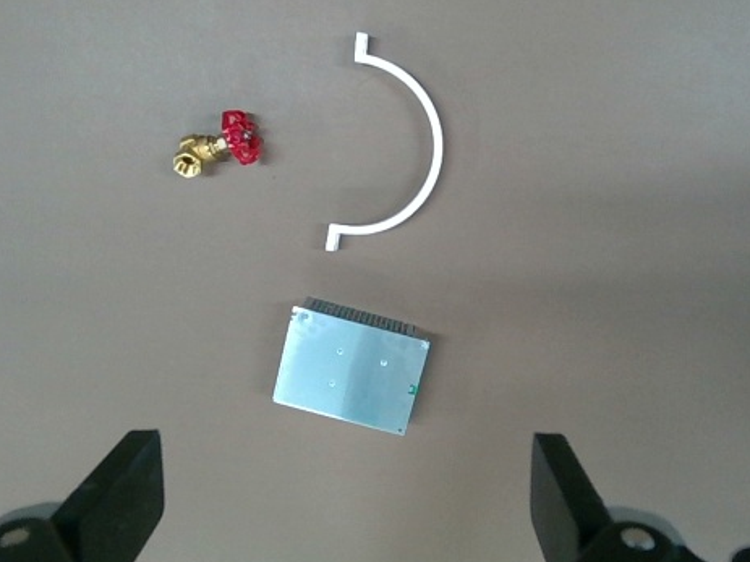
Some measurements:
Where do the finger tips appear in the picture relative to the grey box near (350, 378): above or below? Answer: Below
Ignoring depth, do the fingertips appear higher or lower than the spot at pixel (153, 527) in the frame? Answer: Higher
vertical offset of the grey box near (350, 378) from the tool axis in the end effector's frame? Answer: 11.3 cm down
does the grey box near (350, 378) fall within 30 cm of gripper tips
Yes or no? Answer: No
